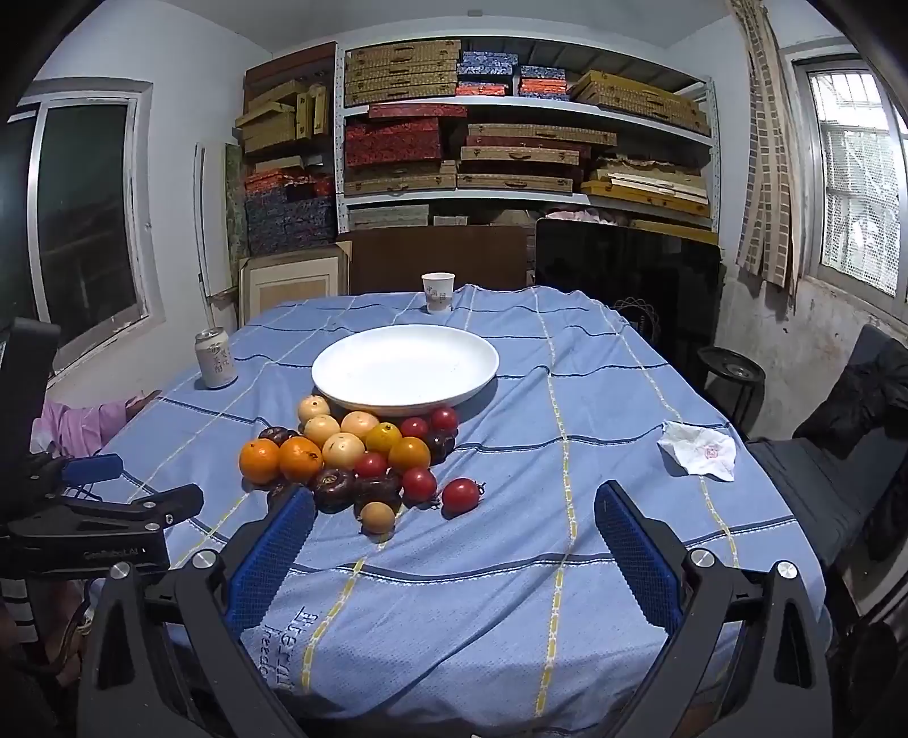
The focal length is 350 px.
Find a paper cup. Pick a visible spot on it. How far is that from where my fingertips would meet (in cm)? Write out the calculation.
Where the fingertips would meet: pixel (459, 483), depth ~ 12.9 cm
Paper cup: pixel (440, 282), depth ~ 72.3 cm
Ahead = object depth - fingertip depth = 72.3 - 12.9 = 59.4 cm
Right of the fingertips ~ -3.6 cm
Down from the fingertips ~ -25.8 cm
Straight-line distance = sqrt(ahead**2 + right**2 + down**2) = sqrt(59.4**2 + (-3.6)**2 + (-25.8)**2) = 64.9 cm
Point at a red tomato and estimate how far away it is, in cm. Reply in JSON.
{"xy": [420, 485], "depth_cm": 28.7}
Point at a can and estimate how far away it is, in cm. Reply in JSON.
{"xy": [213, 347], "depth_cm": 45.0}
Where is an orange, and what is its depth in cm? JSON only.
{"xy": [260, 457], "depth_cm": 29.3}
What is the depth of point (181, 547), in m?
0.213
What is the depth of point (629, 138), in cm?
136.7
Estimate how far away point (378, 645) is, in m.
0.166
